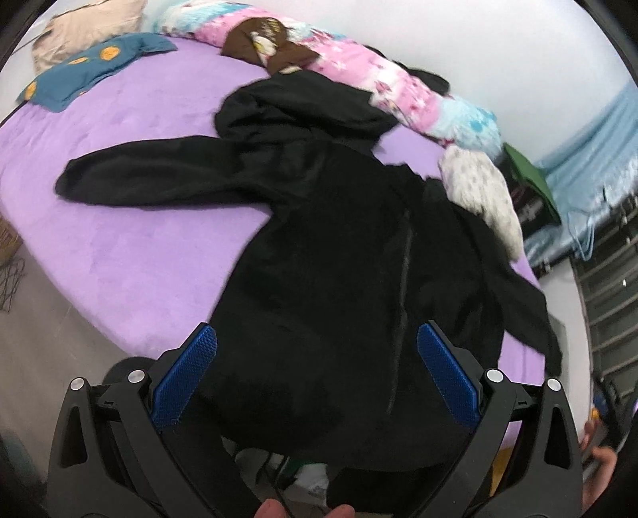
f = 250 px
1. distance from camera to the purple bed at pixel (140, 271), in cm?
Around 29.9 cm.
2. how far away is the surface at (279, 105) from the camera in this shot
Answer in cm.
Around 49.0 cm.
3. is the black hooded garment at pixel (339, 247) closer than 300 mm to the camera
No.
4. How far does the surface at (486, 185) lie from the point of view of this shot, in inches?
Around 22.3 in.
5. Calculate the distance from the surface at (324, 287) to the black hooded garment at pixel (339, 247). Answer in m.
Around 0.082 m.
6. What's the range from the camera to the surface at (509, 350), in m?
Around 0.407 m.
